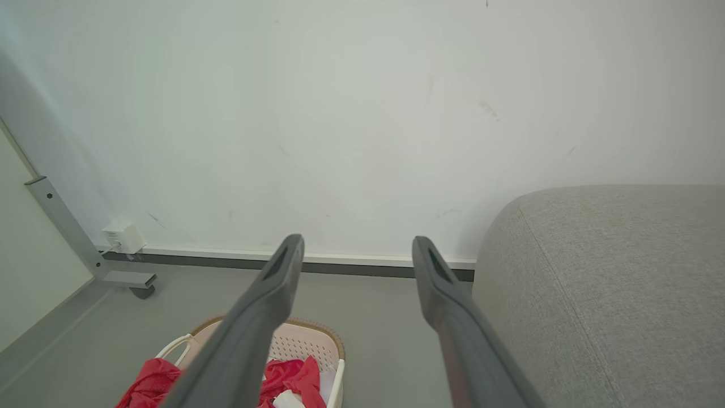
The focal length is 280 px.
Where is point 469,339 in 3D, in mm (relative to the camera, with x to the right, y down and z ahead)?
(26, 27, 65)

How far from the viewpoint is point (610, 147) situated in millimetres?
489

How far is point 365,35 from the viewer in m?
0.47

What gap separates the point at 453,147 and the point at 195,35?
0.55 m

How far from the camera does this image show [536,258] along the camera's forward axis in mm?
331

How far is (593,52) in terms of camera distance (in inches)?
16.47

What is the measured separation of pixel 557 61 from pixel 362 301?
628 mm

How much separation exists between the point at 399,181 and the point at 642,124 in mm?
448

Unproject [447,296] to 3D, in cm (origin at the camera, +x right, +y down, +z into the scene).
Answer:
(2.4, 2.0, 7.7)

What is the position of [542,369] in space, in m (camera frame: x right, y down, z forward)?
(0.173, 0.137, 0.254)

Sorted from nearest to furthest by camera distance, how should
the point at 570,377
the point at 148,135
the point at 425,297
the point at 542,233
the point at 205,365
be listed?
the point at 205,365 → the point at 425,297 → the point at 570,377 → the point at 542,233 → the point at 148,135

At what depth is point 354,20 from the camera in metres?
0.46

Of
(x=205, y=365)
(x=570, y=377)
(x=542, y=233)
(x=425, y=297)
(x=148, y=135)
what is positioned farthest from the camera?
(x=148, y=135)

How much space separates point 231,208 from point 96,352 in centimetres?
48.7

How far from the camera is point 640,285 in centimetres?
24.0

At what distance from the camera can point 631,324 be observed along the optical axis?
0.720 ft

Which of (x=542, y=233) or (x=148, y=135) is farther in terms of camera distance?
(x=148, y=135)

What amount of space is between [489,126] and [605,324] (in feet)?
1.29

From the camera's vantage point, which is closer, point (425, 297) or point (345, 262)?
point (425, 297)

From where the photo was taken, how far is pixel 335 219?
2.289ft

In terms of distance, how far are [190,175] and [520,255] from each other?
75.6 cm

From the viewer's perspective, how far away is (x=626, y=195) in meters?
0.35

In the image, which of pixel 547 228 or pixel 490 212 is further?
pixel 490 212
